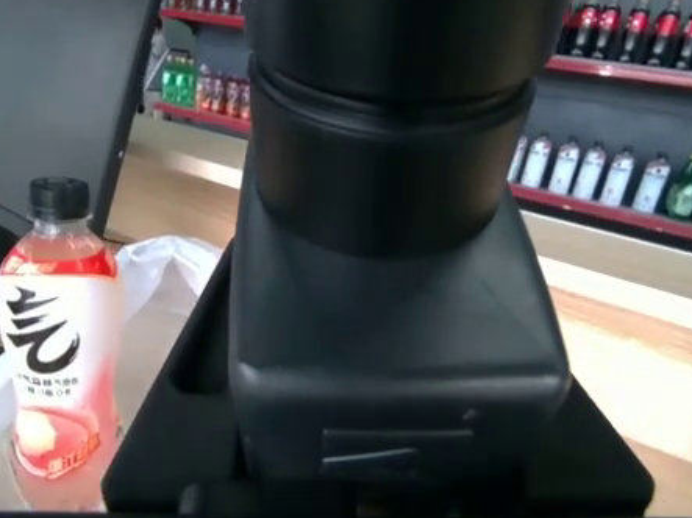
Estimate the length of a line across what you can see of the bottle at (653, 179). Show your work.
Actual span ≈ 17.2 cm
Endpoints: (642, 210), (664, 153)
Apparent span = √((664 − 642)² + (210 − 153)²) = 61 px
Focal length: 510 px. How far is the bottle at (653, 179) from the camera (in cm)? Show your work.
Distance = focal length × actual span ÷ apparent span = 510 × 17.2 ÷ 61 = 143.8 cm
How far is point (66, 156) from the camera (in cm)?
39.7
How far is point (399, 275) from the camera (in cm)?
6.7
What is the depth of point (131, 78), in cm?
36.4
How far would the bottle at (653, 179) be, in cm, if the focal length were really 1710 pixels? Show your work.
Distance = focal length × actual span ÷ apparent span = 1710 × 17.2 ÷ 61 = 482.2 cm
